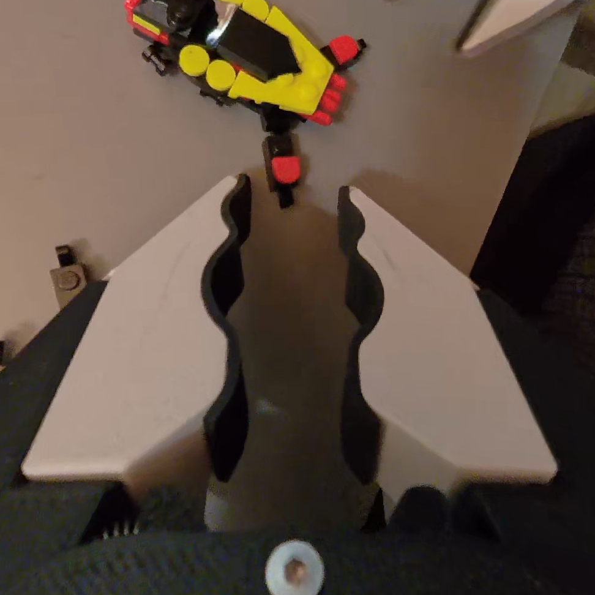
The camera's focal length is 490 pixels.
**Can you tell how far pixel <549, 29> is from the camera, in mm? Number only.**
189

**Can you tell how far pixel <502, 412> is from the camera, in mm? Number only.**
73

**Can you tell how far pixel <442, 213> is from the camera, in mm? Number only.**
171

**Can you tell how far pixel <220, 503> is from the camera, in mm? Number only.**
147

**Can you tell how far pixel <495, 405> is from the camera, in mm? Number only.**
74

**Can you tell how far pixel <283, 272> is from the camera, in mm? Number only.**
154

